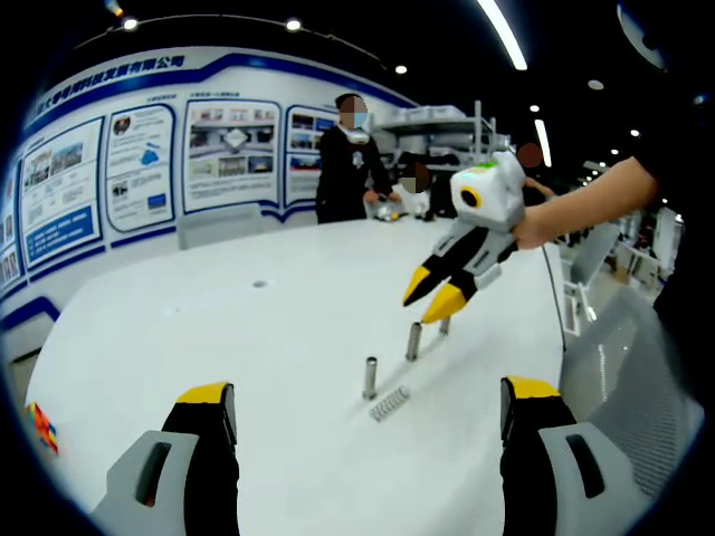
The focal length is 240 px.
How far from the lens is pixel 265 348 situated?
31.5cm

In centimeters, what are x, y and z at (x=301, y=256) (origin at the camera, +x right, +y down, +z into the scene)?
(-19.6, -5.5, 72.9)

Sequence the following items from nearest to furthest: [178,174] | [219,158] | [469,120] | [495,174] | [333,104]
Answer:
[495,174] → [178,174] → [219,158] → [469,120] → [333,104]

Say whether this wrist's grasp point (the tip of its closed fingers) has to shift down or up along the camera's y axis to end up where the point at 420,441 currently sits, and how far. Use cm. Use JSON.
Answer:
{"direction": "down", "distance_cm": 10.9}

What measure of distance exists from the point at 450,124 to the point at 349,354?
264.6 cm

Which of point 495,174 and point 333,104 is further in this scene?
point 333,104

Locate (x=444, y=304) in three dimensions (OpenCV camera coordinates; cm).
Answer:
(8.0, 3.1, 22.5)

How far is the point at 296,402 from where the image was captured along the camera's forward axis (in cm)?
23.2

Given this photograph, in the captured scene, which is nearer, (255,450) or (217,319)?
(255,450)

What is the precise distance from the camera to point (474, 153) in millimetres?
1998

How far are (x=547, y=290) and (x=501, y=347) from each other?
373 millimetres

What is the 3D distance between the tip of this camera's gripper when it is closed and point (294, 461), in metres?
0.142

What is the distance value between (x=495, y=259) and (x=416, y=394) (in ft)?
0.582

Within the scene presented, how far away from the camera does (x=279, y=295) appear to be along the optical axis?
0.476 meters

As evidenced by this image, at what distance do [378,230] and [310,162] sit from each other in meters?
1.587

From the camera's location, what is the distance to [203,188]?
1608 mm

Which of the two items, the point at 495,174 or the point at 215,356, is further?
the point at 215,356

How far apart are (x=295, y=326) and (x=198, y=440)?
1.094 ft

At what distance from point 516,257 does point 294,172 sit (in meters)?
2.128

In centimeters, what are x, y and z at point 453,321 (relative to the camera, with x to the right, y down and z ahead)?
(16.2, 8.6, 40.2)

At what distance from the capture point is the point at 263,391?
0.241 m

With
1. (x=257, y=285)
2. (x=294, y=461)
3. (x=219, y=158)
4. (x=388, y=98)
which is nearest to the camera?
(x=294, y=461)

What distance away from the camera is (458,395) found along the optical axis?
0.243m

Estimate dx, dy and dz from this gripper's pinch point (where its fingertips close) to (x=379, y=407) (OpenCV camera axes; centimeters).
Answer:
(1.4, 8.8, 11.5)

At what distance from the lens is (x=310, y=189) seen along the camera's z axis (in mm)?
2369

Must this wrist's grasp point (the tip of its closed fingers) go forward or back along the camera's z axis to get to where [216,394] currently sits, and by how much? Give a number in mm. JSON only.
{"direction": "back", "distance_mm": 37}

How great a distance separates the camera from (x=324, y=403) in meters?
0.235
